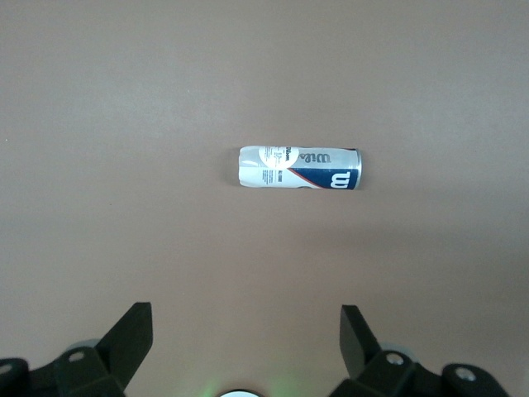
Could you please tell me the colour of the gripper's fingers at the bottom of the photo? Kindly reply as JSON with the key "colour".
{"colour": "black"}
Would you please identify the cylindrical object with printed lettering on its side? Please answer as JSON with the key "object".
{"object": "can"}
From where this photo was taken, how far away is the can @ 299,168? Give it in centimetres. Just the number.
55.1
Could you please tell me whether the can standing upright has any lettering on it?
The can does have lettering, but it is lying on its side rather than standing upright.
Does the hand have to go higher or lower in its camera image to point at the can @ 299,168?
up
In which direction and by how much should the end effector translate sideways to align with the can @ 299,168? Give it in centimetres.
right: 6.5
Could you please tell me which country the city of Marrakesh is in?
Morocco
